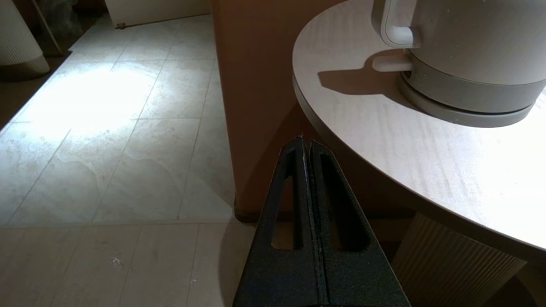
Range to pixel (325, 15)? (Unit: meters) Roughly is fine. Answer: 0.54 meters
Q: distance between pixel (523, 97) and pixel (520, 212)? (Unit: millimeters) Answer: 119 millimeters
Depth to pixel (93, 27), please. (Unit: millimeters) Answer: 2316 millimeters
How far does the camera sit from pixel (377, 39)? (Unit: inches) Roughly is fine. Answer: 19 inches
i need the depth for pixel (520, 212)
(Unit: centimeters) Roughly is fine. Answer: 25 centimeters
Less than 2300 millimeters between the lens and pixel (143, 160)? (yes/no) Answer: yes
